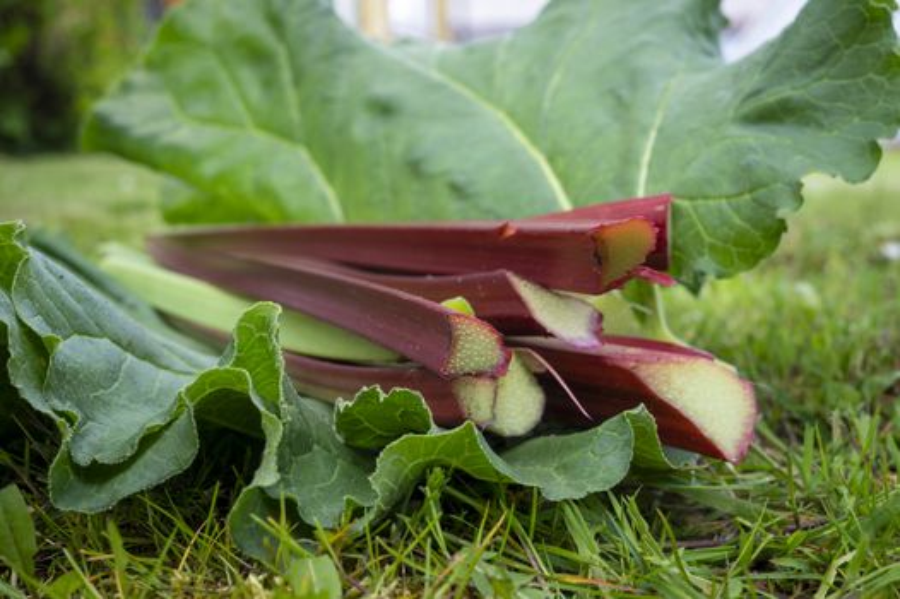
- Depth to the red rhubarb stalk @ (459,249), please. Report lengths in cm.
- About 68.7 cm from the camera.
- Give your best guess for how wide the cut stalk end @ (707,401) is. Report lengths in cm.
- Around 2.7 cm, I'd say.
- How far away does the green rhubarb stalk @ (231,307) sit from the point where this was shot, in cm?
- Maybe 79.0 cm.
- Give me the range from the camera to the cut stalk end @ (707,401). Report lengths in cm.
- I'd say 61.2 cm.
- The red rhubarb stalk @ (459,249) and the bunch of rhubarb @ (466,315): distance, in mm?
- Straight line: 101 mm.
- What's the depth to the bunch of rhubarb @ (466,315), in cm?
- Depth: 59.0 cm.
